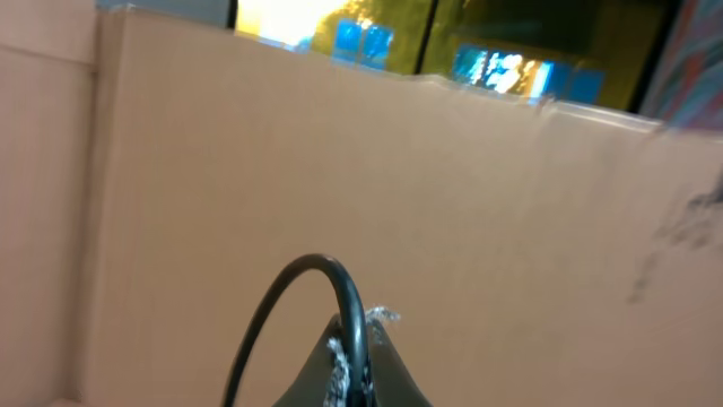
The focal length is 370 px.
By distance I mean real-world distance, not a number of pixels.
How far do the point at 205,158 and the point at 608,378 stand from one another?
27.84 inches

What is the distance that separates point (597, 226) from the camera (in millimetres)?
506

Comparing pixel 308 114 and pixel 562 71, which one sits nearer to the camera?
pixel 308 114

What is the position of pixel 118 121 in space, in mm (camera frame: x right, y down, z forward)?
(-411, -139, 611)

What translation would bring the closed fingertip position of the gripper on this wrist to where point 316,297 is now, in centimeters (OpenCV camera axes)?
(-7.4, 12.1, 51.1)

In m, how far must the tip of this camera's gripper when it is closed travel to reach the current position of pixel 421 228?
0.466

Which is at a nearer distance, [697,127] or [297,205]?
[297,205]

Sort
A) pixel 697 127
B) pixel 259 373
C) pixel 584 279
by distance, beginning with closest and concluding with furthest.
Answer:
pixel 584 279 < pixel 259 373 < pixel 697 127

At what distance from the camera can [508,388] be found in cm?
57.3

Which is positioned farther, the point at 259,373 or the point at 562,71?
the point at 562,71

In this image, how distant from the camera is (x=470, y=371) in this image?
1.903 ft

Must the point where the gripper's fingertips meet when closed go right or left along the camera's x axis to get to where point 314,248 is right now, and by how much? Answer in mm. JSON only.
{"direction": "left", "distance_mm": 76}

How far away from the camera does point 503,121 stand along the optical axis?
50.6cm

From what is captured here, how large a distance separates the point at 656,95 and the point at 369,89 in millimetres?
1848

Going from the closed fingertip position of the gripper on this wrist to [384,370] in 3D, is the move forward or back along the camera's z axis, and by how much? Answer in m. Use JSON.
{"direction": "back", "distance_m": 0.031}

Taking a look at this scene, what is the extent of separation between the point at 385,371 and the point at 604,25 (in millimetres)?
2399

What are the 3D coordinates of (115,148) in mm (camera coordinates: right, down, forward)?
(-422, -95, 622)

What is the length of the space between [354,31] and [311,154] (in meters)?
1.809

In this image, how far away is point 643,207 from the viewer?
49.0 cm

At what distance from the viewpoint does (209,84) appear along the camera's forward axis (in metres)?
0.570

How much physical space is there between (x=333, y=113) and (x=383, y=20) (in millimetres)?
1792

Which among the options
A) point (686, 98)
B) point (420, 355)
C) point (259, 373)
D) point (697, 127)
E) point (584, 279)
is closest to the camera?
point (584, 279)

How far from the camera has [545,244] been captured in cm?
52.3

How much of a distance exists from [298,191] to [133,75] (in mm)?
331

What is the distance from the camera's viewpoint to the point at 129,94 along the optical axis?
1.961ft

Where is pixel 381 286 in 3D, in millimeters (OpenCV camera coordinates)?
(29, 130, 581)

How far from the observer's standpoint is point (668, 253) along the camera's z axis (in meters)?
0.495
